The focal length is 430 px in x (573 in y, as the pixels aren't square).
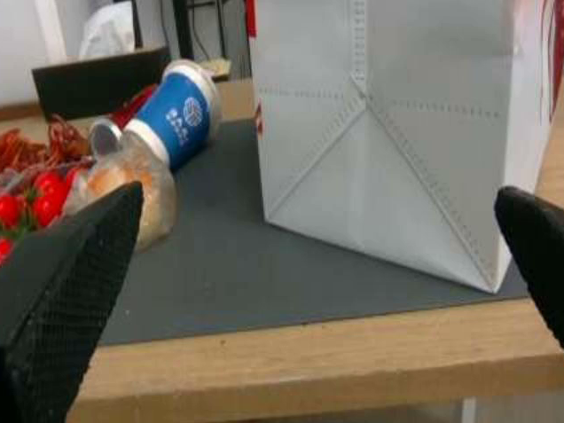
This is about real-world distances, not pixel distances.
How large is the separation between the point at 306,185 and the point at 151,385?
0.153 m

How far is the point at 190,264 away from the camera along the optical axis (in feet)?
1.116

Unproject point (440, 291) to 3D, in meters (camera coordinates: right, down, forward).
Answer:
(0.099, 0.038, 0.272)

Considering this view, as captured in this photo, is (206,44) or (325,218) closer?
(325,218)

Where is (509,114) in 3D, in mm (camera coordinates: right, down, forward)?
(123, -39, 230)

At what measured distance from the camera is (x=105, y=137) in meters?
0.511

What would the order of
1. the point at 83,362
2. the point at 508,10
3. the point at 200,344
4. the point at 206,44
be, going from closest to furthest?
the point at 83,362, the point at 508,10, the point at 200,344, the point at 206,44

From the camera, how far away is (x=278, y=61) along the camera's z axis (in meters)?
0.313

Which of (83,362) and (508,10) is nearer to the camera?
(83,362)

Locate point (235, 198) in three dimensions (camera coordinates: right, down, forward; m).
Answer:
(-0.045, -0.009, 0.417)

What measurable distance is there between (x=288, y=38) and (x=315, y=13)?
0.085 feet

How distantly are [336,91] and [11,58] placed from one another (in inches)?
29.90

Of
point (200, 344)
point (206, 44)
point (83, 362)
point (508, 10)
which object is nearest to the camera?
point (83, 362)

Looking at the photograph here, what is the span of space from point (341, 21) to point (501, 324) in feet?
0.548

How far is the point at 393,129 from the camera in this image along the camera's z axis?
10.85 inches

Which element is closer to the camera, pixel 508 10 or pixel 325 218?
pixel 508 10

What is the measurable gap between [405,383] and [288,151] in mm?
157

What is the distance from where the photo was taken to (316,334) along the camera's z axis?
0.260 m

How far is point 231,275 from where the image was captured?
1.047 ft

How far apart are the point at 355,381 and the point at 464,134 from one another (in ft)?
0.403

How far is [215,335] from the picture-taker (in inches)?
10.75

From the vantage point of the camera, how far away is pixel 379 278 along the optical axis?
292mm

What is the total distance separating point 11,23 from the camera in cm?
77.0
